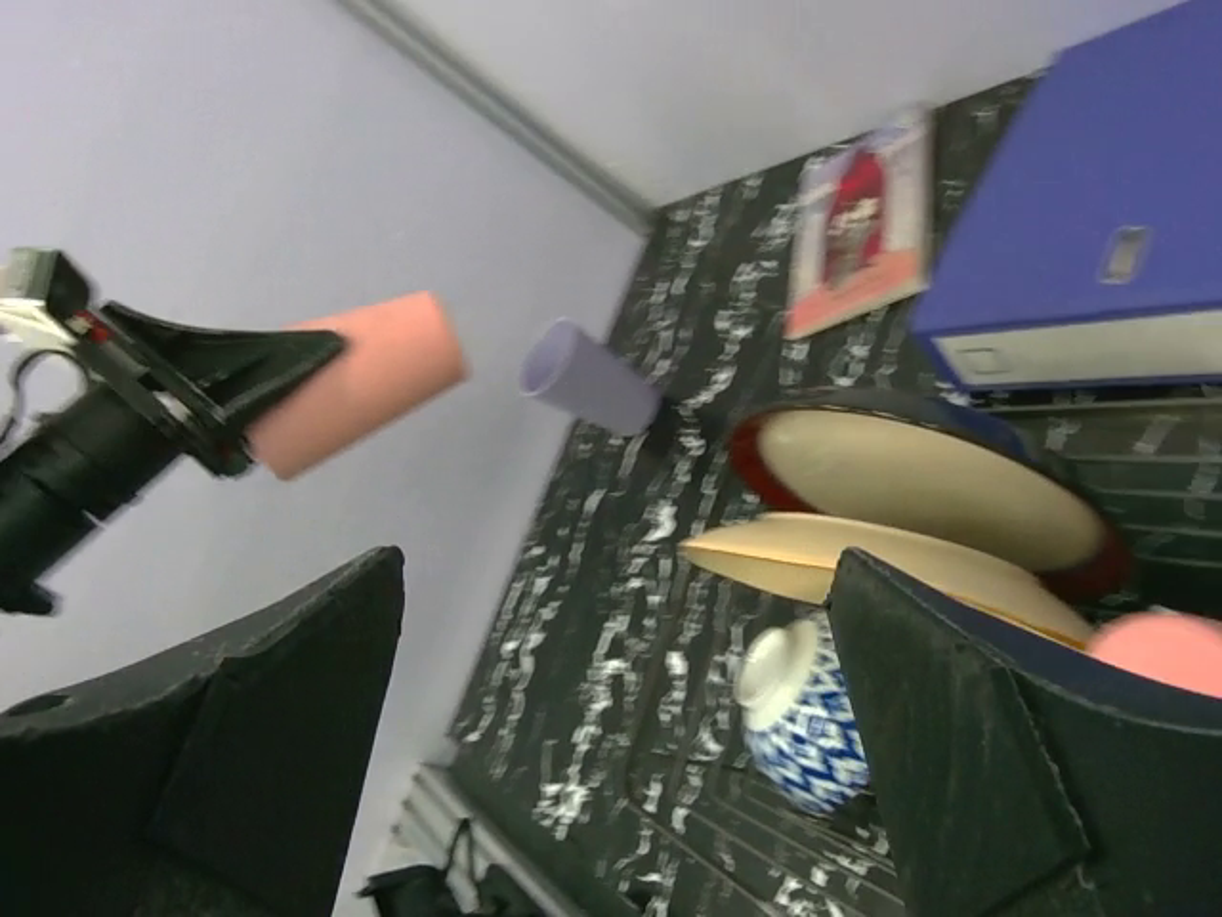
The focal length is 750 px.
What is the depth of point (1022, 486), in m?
0.323
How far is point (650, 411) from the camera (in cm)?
78.4
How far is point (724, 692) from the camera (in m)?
0.564
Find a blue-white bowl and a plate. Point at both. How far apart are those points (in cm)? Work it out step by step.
Blue-white bowl: pixel (791, 692), depth ≈ 39.4 cm
Plate: pixel (930, 467), depth ≈ 34.4 cm
Gap in the image plane ≈ 13.0 cm
Depth gap = 39.4 - 34.4 = 5.0 cm
Total distance = √(gap in the image plane² + depth gap²) = √(13.0² + 5.0²) = 13.9 cm
